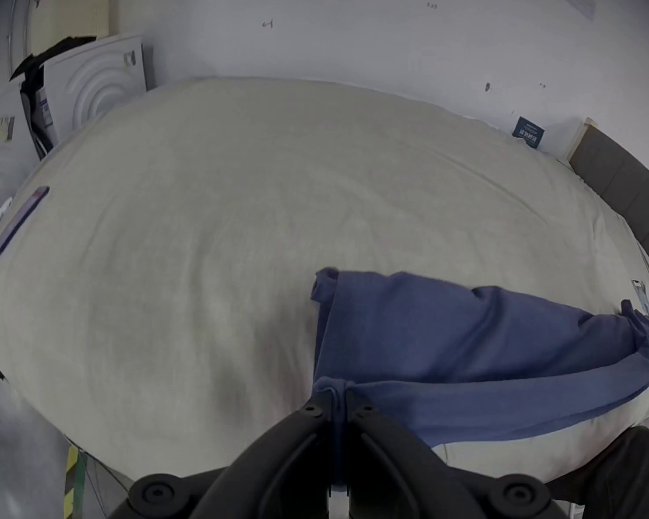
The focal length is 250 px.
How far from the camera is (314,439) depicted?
6.7 cm

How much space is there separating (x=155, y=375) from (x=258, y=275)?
0.364ft

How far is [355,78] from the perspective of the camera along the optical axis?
0.906 meters

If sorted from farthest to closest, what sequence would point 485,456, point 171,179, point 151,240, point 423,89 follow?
point 423,89 > point 171,179 > point 151,240 > point 485,456

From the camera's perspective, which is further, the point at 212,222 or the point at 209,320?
the point at 212,222

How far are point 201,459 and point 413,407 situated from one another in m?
0.137

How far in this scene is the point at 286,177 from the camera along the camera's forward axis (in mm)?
290

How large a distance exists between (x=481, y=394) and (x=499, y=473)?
8.8 centimetres

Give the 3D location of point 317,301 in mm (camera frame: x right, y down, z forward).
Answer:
(-5, 31, 183)

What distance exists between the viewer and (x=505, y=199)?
342 mm

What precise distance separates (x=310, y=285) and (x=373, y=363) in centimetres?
7.9

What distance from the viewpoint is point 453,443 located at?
5.06 inches

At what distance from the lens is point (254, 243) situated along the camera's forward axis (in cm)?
21.8

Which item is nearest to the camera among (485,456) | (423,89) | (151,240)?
(485,456)

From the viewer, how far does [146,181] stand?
0.896 ft

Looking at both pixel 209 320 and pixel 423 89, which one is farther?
pixel 423 89

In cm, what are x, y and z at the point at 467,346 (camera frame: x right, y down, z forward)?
(10.6, 6.3, 15.7)

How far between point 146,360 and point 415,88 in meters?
1.239

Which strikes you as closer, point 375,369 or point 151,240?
point 375,369

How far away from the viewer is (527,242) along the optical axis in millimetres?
276

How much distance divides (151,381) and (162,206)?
19.0 centimetres

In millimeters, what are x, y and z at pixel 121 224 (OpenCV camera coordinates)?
(-229, -46, 222)

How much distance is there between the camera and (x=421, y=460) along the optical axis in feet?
0.164
